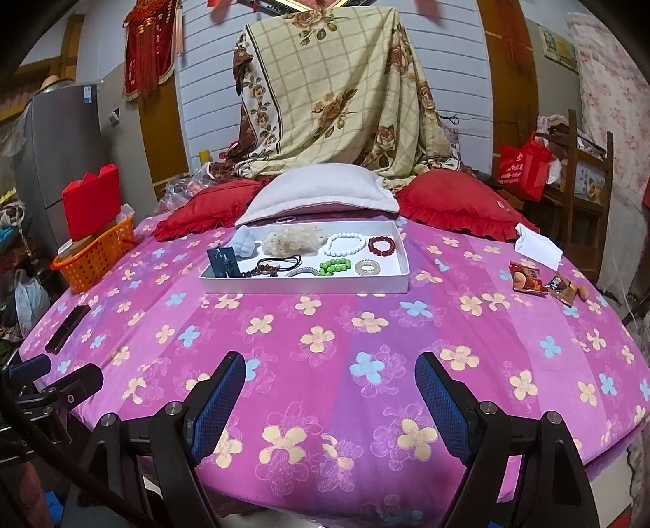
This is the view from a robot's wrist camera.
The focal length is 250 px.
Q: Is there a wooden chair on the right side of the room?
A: Yes, there is.
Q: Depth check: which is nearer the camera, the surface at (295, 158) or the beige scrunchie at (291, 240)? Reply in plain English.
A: From the camera's viewpoint, the closer of the surface at (295, 158) and the beige scrunchie at (291, 240) is the beige scrunchie at (291, 240).
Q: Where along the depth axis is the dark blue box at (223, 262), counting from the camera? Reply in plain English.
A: From the viewpoint of this photo, the dark blue box at (223, 262) is 0.401 m away.
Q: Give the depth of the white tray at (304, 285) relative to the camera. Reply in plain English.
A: The photo places the white tray at (304, 285) at a depth of 0.366 m.
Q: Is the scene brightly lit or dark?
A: Brightly lit
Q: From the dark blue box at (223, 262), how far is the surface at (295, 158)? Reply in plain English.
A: The surface at (295, 158) lies at a distance from the dark blue box at (223, 262) of about 0.837 m.
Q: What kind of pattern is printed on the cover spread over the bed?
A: Floral
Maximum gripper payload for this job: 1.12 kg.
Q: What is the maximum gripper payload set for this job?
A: The maximum gripper payload is 1.12 kg.
